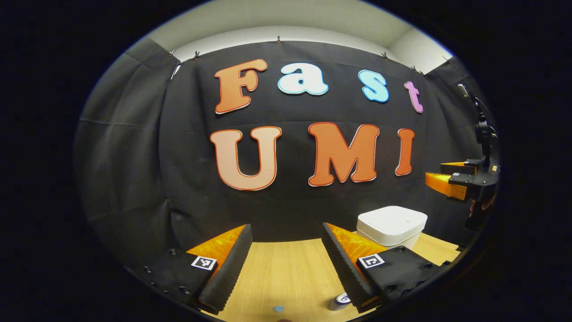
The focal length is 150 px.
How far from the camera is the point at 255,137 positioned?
56.2 centimetres

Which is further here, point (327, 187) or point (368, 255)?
point (327, 187)

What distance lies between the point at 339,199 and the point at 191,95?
93.9cm

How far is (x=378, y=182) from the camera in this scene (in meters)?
0.61

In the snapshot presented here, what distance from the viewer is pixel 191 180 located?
550mm

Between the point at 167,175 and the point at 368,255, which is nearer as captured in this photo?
the point at 368,255

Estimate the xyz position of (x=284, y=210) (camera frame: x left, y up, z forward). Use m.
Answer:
(0.003, -0.236, 0.606)

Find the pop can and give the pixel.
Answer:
(339, 301)

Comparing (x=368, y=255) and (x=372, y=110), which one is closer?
(x=368, y=255)

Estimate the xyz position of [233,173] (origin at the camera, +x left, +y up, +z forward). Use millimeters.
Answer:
(218, -46, 576)

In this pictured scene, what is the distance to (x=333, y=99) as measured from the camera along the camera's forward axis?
22.19 inches

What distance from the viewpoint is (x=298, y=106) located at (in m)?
0.56

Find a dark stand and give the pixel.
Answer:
[485,133]

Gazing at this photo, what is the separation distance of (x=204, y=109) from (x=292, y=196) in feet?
2.01

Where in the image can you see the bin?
(392, 223)

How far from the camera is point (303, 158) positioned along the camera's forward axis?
58.5cm

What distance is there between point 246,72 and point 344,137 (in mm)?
577

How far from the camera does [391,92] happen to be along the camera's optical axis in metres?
0.56

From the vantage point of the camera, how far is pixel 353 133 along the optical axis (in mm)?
577

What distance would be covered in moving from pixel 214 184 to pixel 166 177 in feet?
0.83
